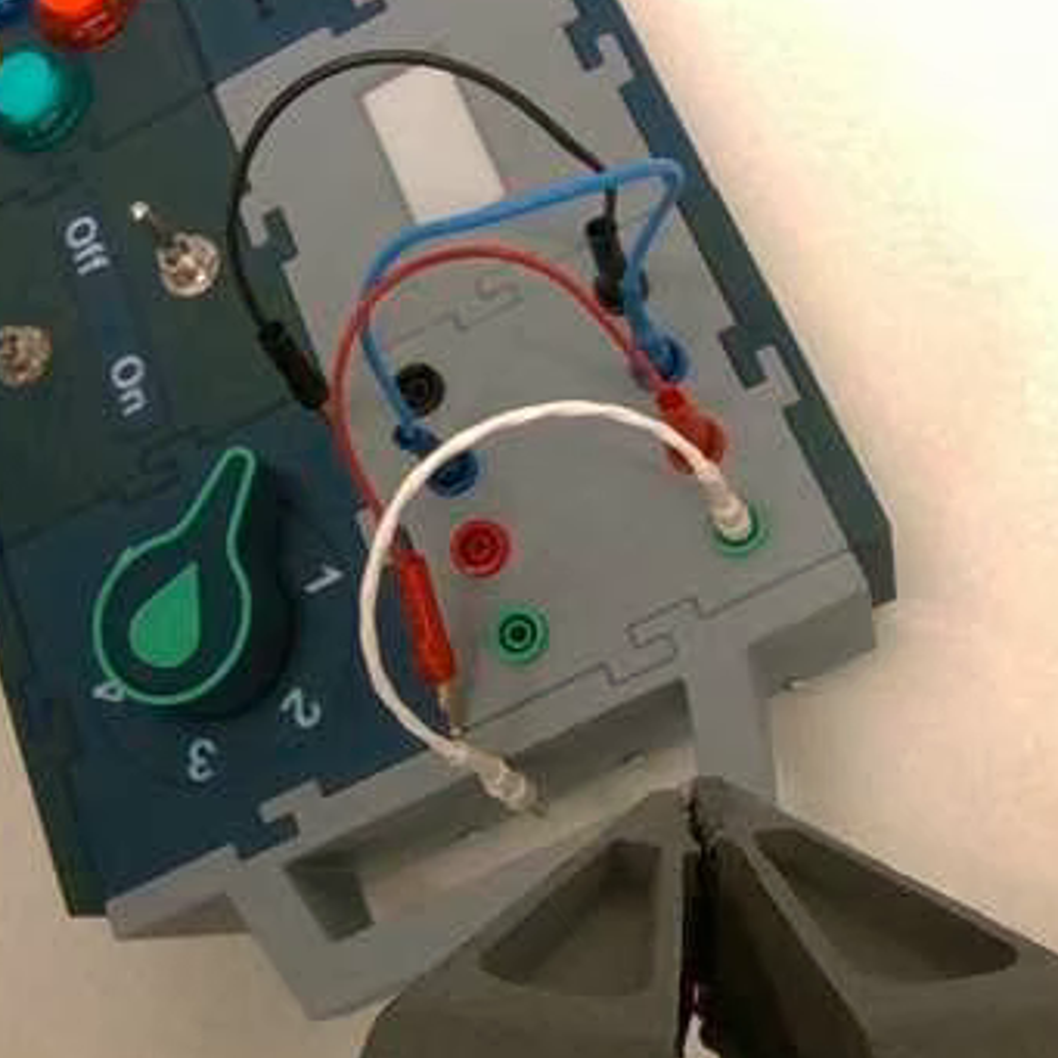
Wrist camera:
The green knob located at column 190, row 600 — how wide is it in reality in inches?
2.1 inches

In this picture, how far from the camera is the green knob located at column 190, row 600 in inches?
12.3 inches

